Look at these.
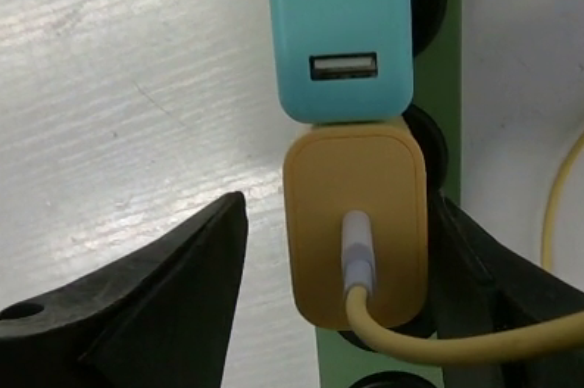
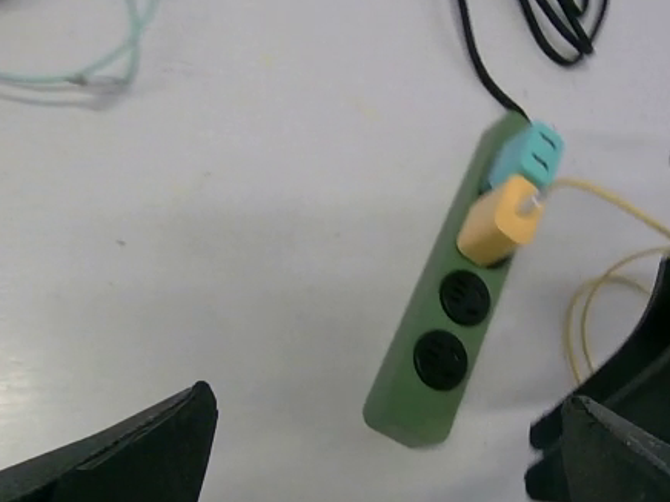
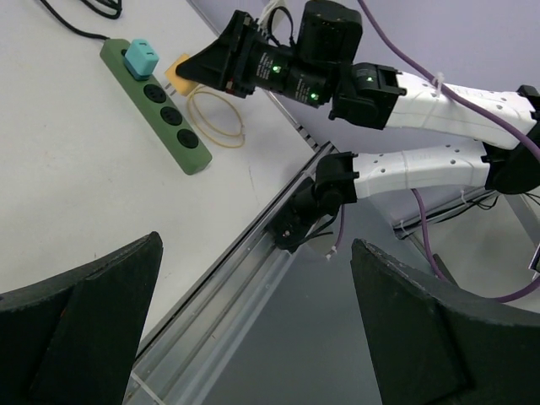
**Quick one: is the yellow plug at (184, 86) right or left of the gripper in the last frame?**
Left.

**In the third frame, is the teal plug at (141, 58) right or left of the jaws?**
Left.

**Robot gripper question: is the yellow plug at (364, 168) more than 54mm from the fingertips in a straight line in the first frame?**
No.

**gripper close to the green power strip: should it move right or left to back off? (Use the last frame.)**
Right.

